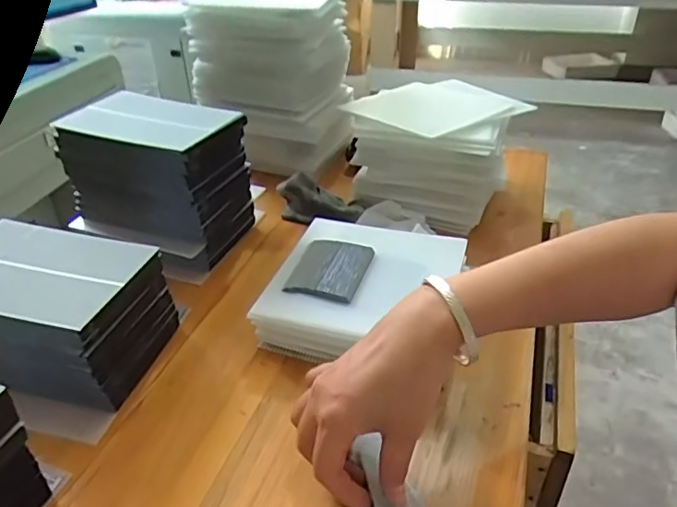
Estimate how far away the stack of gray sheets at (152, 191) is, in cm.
58.8
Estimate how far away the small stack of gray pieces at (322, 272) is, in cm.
49.5
